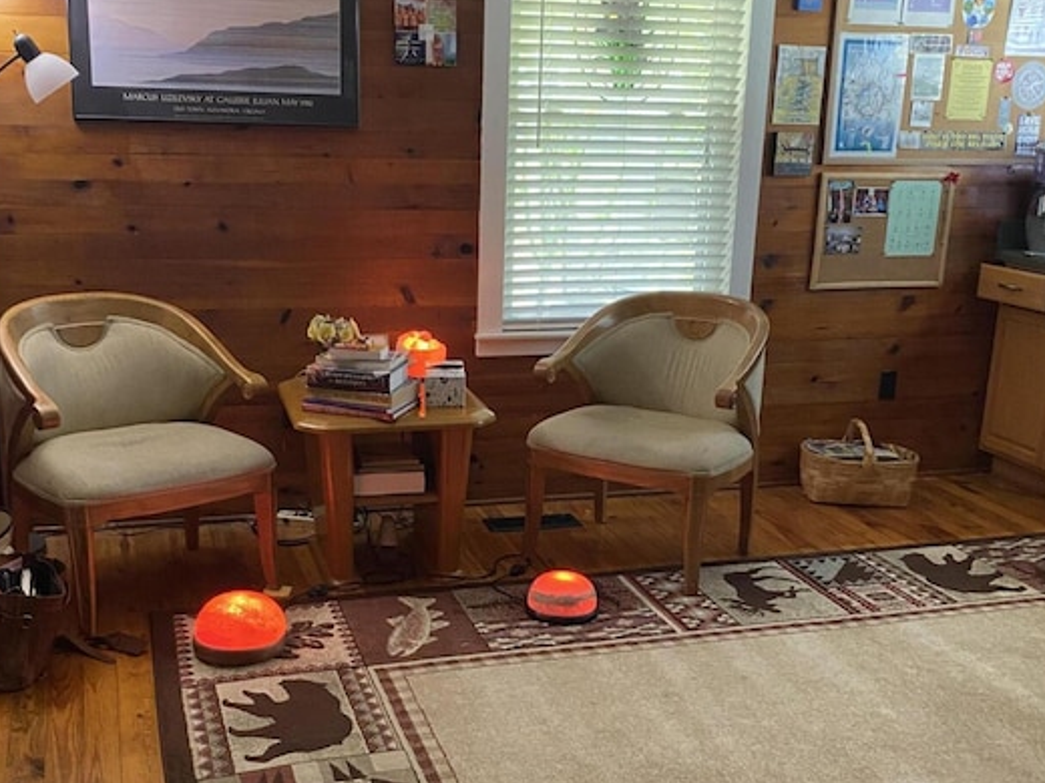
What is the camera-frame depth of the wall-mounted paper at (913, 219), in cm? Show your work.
Edges: (913, 179), (913, 258)
Actual span across the view ≈ 29.9 cm
Apparent span = 258 - 179 = 79 px
Focal length ≈ 1310 px
Depth = focal length × actual span / apparent span = 1310 × 29.9 / 79 = 495.8 cm
